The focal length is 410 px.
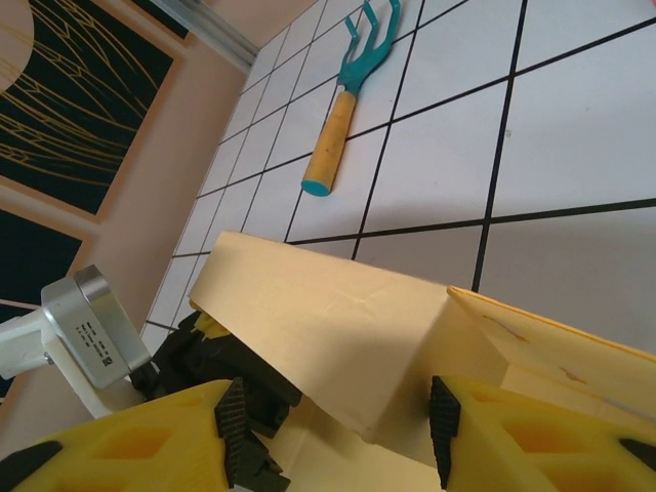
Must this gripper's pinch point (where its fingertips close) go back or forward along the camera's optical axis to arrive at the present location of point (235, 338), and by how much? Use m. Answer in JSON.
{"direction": "forward", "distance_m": 0.097}

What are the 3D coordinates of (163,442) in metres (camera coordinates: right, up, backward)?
(-0.028, -0.033, -0.069)

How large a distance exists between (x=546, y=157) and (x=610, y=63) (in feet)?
0.181

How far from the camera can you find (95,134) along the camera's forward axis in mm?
613

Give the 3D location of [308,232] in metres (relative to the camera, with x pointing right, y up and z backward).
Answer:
(-0.017, 0.016, -0.352)

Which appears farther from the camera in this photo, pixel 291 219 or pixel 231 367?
pixel 291 219

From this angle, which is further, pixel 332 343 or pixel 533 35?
pixel 533 35

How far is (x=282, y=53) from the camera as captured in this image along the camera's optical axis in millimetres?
611

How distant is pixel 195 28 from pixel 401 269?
67.9cm

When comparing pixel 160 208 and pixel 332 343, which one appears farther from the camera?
pixel 160 208

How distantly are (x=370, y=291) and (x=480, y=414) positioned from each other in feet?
0.144

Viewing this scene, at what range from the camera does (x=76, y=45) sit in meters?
0.607

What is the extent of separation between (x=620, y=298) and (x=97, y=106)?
0.700 metres

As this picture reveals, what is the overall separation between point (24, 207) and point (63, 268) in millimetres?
95

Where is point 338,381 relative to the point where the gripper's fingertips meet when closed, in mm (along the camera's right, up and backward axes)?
(1, 2, -6)

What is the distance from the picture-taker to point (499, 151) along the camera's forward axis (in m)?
0.232

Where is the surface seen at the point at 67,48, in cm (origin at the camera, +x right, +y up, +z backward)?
(-38.9, 30.1, -59.9)

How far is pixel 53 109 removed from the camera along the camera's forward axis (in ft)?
1.912

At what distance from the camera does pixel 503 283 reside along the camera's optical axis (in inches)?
7.79

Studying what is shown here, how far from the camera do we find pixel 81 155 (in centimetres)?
59.9

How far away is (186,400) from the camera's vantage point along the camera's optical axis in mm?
78

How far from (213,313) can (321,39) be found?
0.460 m

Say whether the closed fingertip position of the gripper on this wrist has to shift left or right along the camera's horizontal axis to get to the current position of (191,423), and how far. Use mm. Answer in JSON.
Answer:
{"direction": "left", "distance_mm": 25}

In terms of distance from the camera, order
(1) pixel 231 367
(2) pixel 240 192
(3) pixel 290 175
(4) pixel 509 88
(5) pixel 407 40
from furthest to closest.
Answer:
(2) pixel 240 192, (3) pixel 290 175, (5) pixel 407 40, (4) pixel 509 88, (1) pixel 231 367

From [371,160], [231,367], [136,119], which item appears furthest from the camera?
[136,119]

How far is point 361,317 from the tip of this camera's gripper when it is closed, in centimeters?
2.2

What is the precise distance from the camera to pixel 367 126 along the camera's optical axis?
1.145 feet
